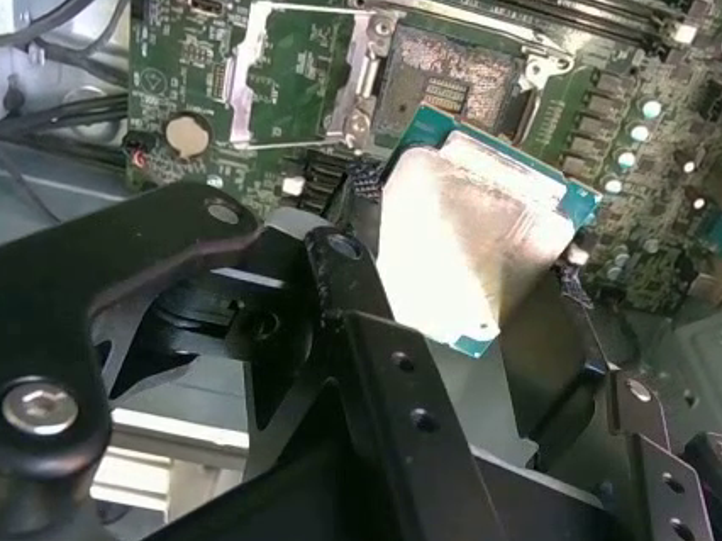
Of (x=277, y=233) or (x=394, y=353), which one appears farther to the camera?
(x=277, y=233)

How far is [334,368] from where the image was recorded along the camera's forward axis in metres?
0.089

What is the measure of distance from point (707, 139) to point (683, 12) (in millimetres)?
67

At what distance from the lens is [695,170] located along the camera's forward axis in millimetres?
314

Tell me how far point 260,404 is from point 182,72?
0.243 meters

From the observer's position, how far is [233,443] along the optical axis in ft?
0.767

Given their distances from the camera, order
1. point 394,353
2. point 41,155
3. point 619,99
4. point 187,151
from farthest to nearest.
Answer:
1. point 41,155
2. point 187,151
3. point 619,99
4. point 394,353

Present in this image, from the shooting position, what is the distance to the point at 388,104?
1.021ft

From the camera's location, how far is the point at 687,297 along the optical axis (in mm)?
351

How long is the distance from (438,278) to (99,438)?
3.68 inches

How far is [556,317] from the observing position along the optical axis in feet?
0.439

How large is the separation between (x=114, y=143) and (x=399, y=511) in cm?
33.3

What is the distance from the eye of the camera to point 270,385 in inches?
4.32

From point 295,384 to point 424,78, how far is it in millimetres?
230

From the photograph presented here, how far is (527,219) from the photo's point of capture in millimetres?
144

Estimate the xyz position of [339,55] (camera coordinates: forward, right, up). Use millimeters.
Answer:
(305, -9, 96)

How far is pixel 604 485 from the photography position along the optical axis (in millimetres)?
91

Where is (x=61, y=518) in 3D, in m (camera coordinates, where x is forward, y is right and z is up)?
(0.063, -0.027, -0.023)

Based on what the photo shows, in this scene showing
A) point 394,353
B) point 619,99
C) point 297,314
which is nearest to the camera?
point 394,353

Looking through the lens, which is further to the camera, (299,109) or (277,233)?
(299,109)

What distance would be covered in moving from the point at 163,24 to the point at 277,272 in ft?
0.774

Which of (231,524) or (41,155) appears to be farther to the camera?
(41,155)

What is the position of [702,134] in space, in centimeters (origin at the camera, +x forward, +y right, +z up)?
(30.8, 16.2, 6.4)
